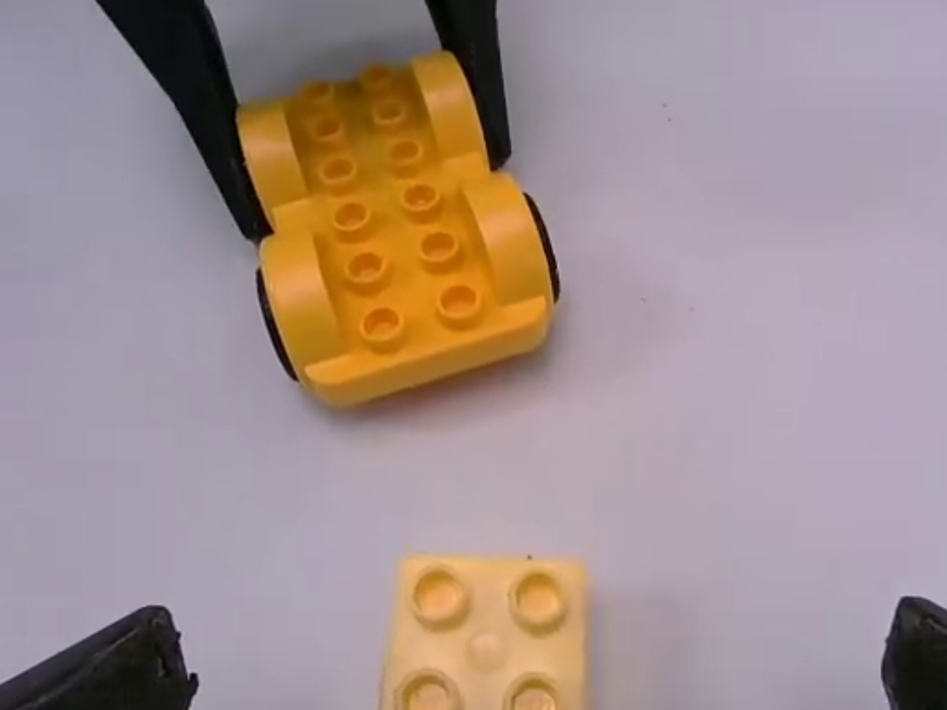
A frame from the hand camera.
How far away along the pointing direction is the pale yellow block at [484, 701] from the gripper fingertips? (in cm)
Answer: 0.6 centimeters or so.
